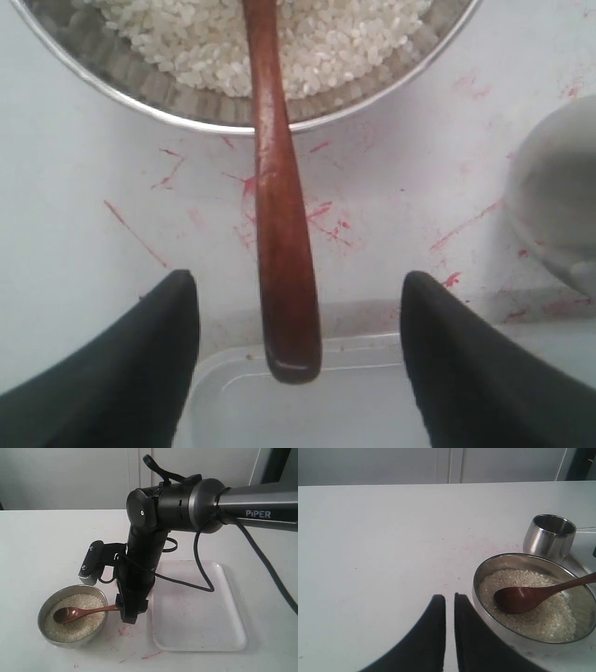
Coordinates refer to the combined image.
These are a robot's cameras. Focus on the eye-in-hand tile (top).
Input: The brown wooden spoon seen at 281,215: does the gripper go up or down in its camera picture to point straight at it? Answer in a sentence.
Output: Seen from the hand camera, aiming at the brown wooden spoon seen at 281,215 calls for a shift up.
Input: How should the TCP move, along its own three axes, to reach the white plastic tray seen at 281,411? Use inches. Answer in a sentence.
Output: I can touch the white plastic tray seen at 281,411 with my fingertips by moving 0.2 inches to the left, 3.5 inches down and 2.5 inches forward.
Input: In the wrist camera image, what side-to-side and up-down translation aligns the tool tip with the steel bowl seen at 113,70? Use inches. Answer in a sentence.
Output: Lining up the fingers on the steel bowl seen at 113,70 means moving them 2.0 inches to the left and 2.4 inches up.
